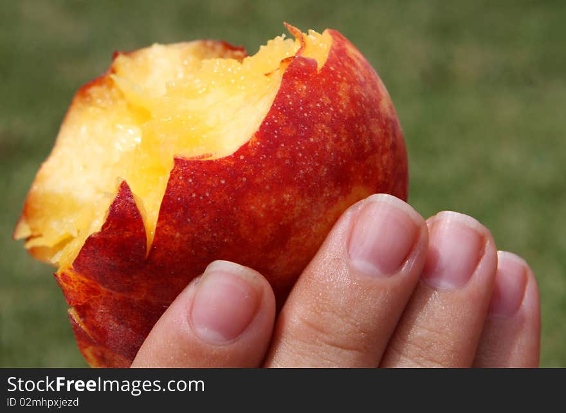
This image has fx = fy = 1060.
Prompt: Could you tell me whether the bitten peach near (x=204, y=174) would fit into a gap 4 centimetres wide? True or false?
Response: False

Prompt: depth from camera for the bitten peach near (x=204, y=174)
Response: Around 17.5 centimetres.

